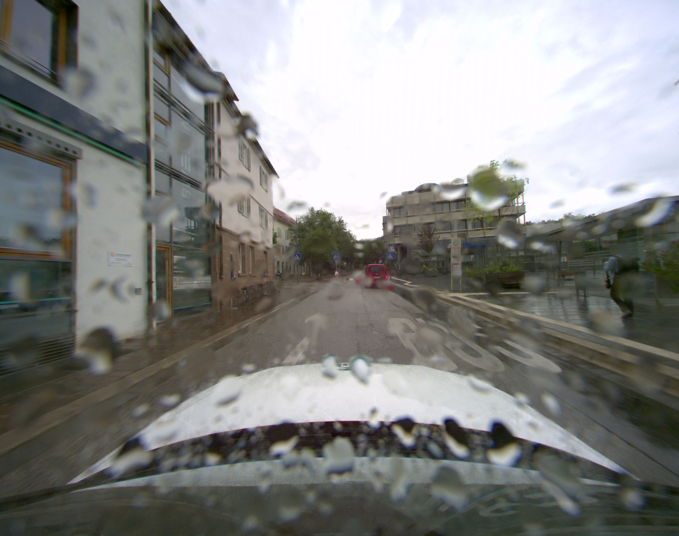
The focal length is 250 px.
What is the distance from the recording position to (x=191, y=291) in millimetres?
9891

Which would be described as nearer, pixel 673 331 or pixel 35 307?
pixel 35 307

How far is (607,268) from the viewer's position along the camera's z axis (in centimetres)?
589

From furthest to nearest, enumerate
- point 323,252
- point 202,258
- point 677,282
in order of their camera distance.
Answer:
point 323,252 → point 202,258 → point 677,282

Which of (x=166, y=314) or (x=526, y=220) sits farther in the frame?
(x=526, y=220)

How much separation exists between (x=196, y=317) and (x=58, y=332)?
3.92 meters

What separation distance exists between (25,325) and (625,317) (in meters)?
11.6

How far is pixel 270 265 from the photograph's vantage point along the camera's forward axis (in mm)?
17548

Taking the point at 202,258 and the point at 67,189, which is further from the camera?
the point at 202,258

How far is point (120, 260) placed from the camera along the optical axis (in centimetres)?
556

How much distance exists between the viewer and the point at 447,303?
35.8 feet

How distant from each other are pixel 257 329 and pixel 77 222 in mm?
4015

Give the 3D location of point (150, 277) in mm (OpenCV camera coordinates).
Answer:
(-4665, 250, 6109)

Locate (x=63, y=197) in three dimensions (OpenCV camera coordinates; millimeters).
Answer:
(-5414, -1321, 4901)

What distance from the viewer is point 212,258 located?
9.61 metres

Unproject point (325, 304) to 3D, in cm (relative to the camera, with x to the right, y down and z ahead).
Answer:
(-80, 158, 1077)

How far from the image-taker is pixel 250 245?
13.4m

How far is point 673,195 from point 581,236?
5421mm

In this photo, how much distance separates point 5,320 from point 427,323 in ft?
26.2

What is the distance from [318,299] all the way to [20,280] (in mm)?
9278

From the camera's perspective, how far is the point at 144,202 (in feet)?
20.2

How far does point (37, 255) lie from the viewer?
4235mm

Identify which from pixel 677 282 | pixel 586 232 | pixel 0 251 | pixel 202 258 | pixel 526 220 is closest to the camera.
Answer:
pixel 0 251
